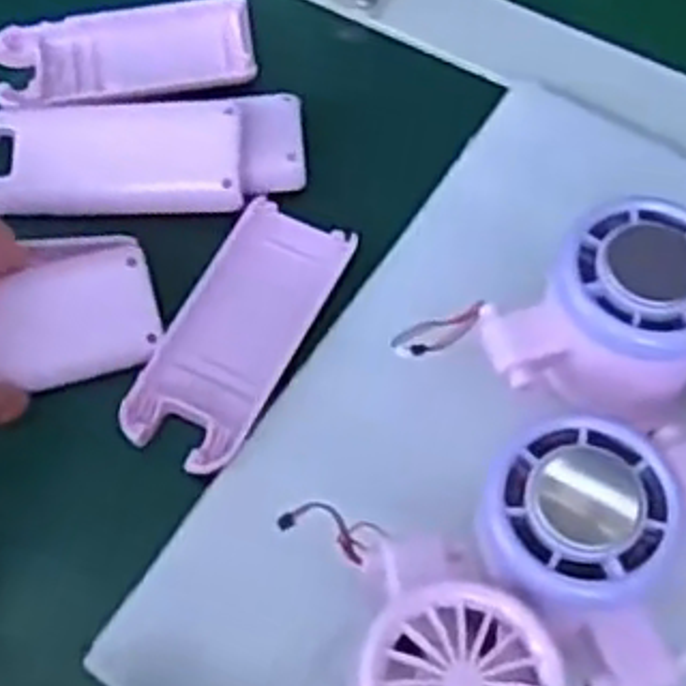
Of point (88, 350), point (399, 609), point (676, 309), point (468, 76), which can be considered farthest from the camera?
point (468, 76)

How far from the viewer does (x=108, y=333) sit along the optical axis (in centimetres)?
42.1

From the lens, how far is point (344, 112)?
0.476m

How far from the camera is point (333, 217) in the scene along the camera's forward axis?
1.475ft

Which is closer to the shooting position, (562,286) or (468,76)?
(562,286)

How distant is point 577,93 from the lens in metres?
0.483

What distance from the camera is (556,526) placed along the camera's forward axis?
0.345 m

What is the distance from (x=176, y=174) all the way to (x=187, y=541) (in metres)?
0.136

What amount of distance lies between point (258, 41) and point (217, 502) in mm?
205

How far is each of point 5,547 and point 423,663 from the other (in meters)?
0.162

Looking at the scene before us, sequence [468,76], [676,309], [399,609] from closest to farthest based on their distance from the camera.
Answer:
[399,609], [676,309], [468,76]

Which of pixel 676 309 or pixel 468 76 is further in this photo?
pixel 468 76

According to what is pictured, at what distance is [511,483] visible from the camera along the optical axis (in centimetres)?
35.0

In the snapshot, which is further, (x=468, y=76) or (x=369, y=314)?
(x=468, y=76)

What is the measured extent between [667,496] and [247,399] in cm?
14.1

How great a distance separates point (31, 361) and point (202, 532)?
0.285 ft

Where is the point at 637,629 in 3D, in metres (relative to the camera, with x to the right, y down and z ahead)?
(0.081, 0.079, 0.348)

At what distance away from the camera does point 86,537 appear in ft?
1.357

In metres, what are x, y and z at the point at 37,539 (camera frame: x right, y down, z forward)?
(-0.104, 0.067, 0.414)

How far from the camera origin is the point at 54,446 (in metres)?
0.420

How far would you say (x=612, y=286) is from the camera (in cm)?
37.9

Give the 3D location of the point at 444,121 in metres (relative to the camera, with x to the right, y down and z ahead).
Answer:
(0.039, -0.086, 0.473)

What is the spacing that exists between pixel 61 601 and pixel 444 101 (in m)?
0.237
